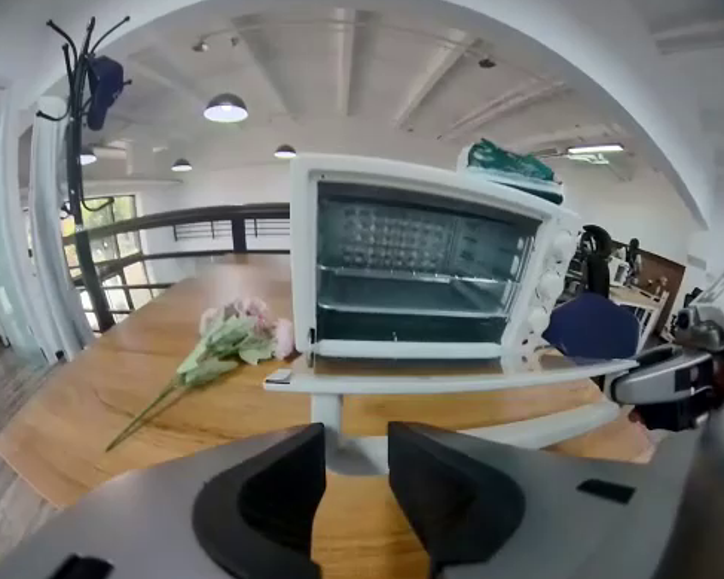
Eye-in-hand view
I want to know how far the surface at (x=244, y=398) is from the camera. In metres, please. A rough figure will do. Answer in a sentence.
The surface at (x=244, y=398) sits about 0.24m away.

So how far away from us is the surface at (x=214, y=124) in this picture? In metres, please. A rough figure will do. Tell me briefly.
4.36m from the camera.

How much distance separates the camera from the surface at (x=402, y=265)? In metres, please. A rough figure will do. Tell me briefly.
Approximately 0.51m.

